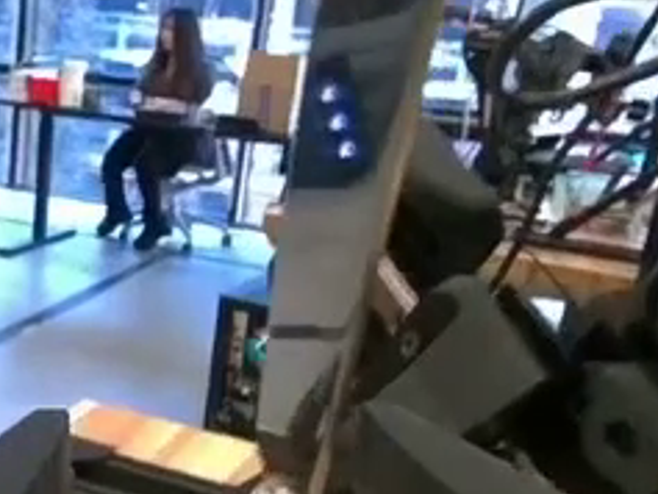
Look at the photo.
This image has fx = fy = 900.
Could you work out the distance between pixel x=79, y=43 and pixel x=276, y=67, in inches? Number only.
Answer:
60.1
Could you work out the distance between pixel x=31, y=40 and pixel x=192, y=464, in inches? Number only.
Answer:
183.8
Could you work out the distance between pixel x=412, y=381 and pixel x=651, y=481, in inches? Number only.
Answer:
1.8
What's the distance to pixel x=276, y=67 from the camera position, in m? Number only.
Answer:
3.886
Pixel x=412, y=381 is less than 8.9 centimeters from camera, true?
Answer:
No
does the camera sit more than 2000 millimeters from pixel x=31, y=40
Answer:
Yes
